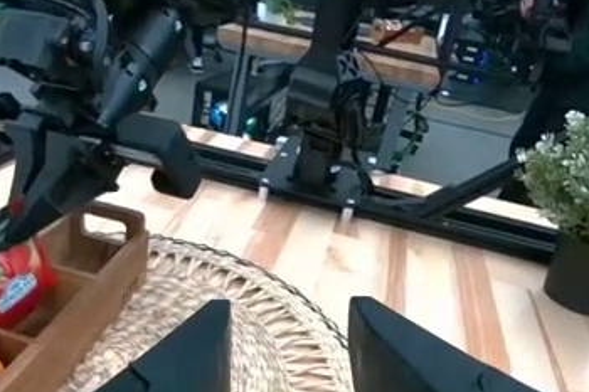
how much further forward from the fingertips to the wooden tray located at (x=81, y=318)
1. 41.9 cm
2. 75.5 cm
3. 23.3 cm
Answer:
3
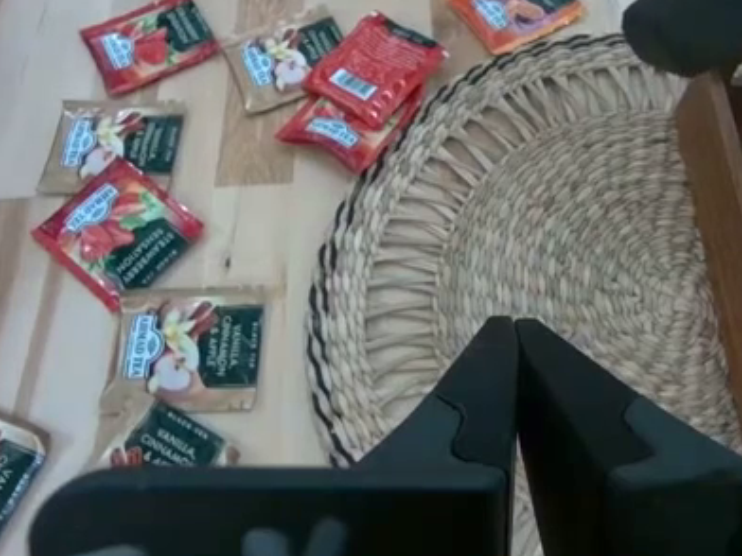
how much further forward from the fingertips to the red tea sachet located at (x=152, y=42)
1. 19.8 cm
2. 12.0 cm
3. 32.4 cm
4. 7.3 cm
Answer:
3
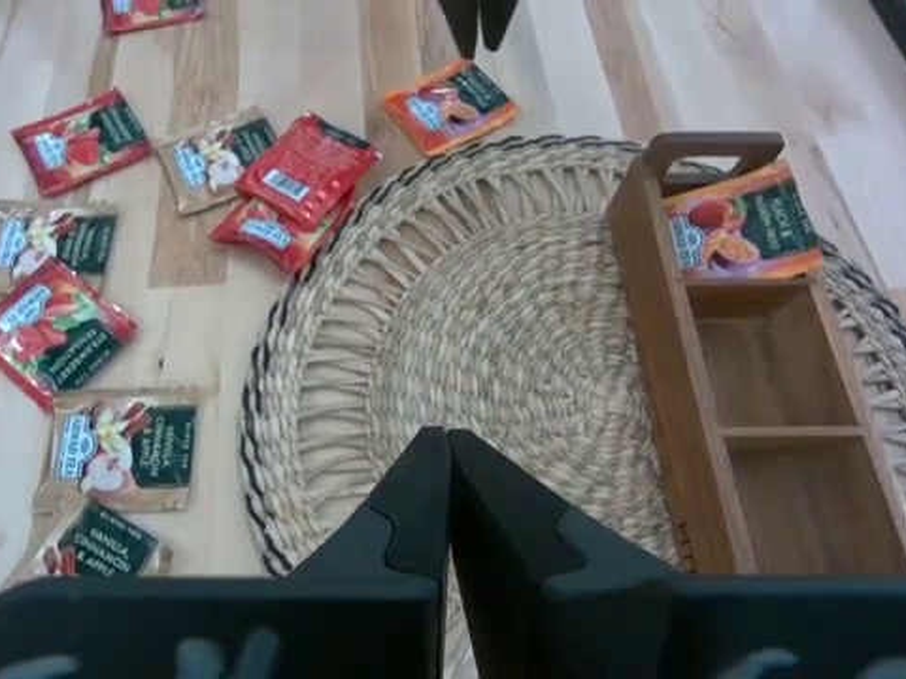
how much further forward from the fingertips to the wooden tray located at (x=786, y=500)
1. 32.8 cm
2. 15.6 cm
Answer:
2
